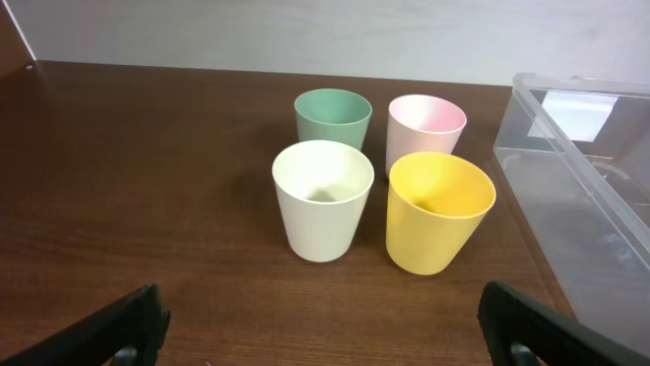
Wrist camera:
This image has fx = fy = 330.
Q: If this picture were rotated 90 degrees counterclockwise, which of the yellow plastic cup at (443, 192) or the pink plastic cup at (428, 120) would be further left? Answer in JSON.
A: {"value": "the pink plastic cup"}
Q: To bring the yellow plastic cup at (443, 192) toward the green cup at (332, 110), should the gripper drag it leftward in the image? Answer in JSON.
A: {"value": "yes"}
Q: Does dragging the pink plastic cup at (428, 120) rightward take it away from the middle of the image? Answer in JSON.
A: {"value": "yes"}
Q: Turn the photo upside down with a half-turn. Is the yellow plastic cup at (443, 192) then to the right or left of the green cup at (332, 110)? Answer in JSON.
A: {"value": "left"}
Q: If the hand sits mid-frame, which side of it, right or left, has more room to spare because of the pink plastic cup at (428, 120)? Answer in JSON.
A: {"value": "left"}
